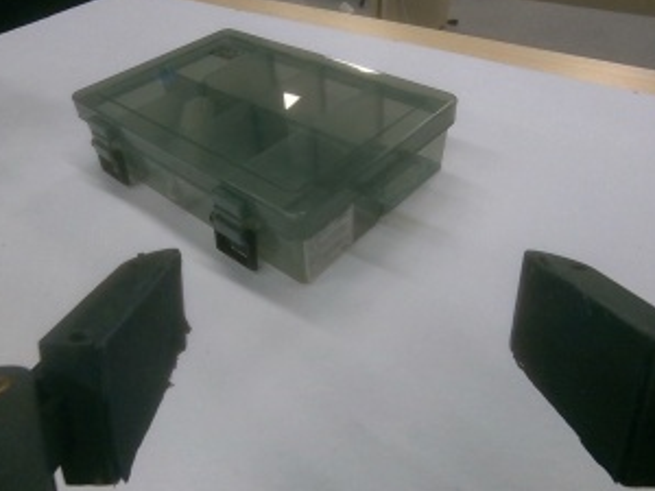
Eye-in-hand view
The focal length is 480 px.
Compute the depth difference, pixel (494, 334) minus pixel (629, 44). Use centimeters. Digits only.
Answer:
-191
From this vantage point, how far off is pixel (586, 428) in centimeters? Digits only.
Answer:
8
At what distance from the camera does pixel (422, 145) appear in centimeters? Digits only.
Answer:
26
